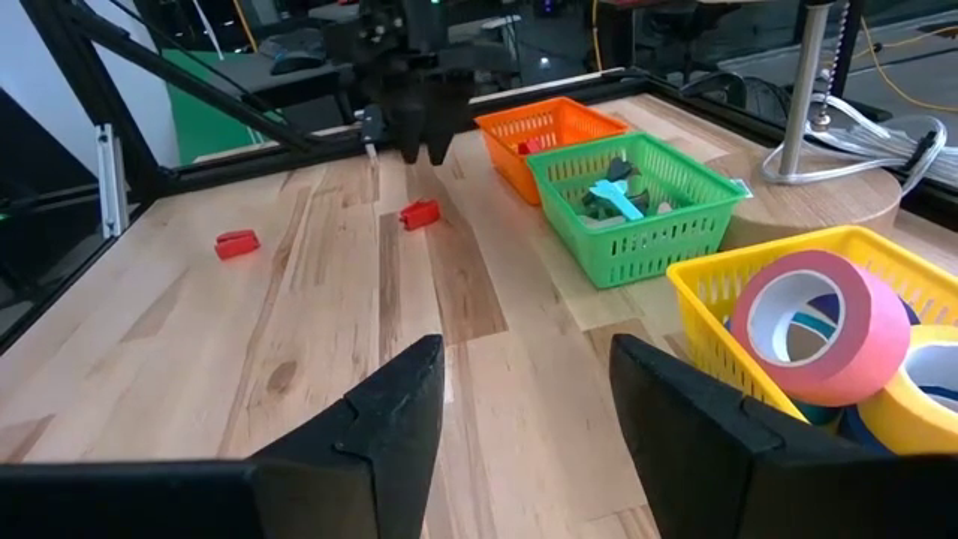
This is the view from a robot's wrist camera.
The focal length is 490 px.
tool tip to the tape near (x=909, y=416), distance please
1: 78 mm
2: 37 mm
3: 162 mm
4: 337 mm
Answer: 3
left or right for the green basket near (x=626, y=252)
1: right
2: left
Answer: 1
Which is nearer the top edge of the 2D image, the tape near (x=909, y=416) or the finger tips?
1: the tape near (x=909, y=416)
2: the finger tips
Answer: 2
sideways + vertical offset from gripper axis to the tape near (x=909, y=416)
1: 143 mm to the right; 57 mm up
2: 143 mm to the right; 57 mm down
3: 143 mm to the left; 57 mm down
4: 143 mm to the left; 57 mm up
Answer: 2
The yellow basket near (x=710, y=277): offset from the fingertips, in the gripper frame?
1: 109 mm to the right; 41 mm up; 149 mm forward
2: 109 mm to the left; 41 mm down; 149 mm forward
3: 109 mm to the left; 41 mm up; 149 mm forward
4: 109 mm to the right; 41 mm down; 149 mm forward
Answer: 4
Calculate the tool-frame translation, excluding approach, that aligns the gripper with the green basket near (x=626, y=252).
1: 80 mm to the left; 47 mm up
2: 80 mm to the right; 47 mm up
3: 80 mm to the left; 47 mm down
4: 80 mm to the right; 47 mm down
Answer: 4
